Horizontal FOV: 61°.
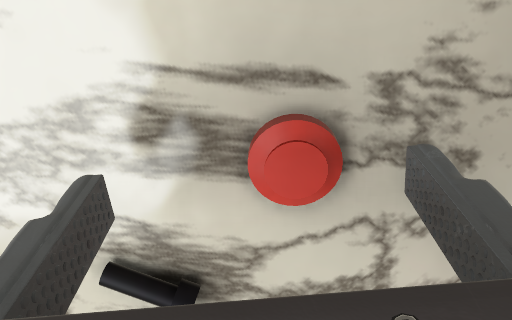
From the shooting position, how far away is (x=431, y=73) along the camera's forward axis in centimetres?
17.5

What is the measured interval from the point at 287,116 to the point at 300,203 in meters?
0.039

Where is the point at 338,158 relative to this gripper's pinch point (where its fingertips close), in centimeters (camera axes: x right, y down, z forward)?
(3.4, -0.9, 1.7)

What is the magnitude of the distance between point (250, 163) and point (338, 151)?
37mm

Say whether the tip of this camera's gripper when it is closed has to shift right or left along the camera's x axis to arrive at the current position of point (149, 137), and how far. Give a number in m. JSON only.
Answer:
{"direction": "left", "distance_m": 0.046}

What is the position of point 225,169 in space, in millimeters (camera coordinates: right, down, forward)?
(-14, 4, 194)

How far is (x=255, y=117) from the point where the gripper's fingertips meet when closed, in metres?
0.033

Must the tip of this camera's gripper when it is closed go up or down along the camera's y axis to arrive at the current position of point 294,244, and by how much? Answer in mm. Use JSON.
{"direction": "down", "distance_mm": 32}

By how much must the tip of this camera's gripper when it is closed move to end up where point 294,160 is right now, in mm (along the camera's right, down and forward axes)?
(16, -8, 13)

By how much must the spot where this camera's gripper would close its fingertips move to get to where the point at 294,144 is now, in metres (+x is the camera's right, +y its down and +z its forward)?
(0.015, -0.015, 0.010)

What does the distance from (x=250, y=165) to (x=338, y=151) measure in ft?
0.121

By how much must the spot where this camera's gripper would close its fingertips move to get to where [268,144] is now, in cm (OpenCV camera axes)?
(0.5, -1.5, 1.4)

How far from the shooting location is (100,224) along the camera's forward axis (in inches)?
6.09

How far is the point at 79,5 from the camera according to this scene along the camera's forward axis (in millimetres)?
166

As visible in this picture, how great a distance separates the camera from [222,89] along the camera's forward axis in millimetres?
179

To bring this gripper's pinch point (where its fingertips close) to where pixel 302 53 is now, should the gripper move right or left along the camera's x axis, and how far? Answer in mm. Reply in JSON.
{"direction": "right", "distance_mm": 19}

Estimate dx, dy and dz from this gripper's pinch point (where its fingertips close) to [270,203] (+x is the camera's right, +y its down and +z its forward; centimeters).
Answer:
(0.7, 1.1, 3.7)

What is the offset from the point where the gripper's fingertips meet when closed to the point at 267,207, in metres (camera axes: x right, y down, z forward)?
(0.005, 0.013, 0.038)

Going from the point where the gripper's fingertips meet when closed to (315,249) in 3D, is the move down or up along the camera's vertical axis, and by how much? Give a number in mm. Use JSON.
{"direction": "down", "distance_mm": 35}

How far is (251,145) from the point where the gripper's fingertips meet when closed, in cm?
2.5
